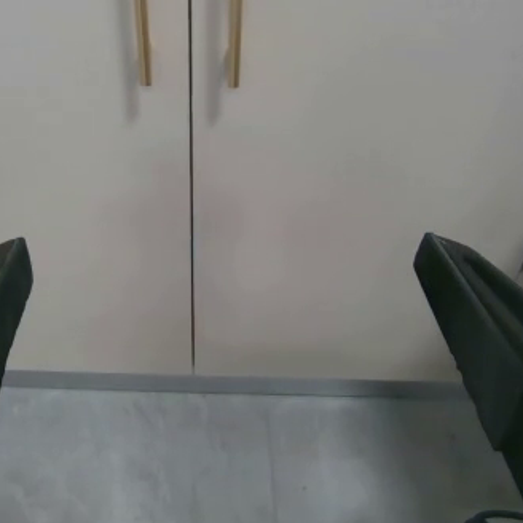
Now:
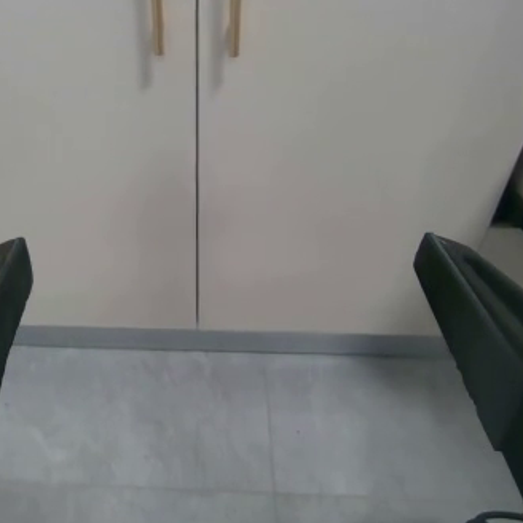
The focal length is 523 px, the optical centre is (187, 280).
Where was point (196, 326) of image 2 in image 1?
[193, 371]
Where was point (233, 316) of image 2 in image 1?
[233, 361]
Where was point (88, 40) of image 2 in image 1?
[63, 67]
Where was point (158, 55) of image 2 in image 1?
[146, 85]
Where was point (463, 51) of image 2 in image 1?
[501, 79]
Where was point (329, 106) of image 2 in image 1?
[343, 140]
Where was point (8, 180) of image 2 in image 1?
out of view
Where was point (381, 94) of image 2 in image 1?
[404, 127]
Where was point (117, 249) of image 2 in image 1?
[103, 293]
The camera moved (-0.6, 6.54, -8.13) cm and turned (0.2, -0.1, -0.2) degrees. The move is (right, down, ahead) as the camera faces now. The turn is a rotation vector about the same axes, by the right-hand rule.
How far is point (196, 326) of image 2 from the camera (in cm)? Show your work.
Match in image 1: (193, 371)
Lens distortion: small
With the camera's turn undone = (193, 371) rotated by (-0.2, 0.1, 0.2) degrees = (194, 373)
Shift in y = 373 − 326 = 47 px
Pixels from centre = 373 − 280 = 93 px
Depth = (focal length × move down − pixels from centre × move ahead) / shift = (523 × 6.54 − 93 × (-8.13)) / 47 = (3420.42 − (-756.09)) / 47 = 4176.51 / 47 = 88.9 cm
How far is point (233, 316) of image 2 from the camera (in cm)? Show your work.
Match in image 1: (233, 361)
Lens distortion: small
With the camera's turn undone = (233, 361) rotated by (-0.2, 0.1, 0.2) degrees = (234, 363)
Shift in y = 363 − 316 = 47 px
Pixels from centre = 363 − 280 = 83 px
Depth = (focal length × move down − pixels from centre × move ahead) / shift = (523 × 6.54 − 83 × (-8.13)) / 47 = (3420.42 − (-674.79)) / 47 = 4095.21 / 47 = 87.1 cm
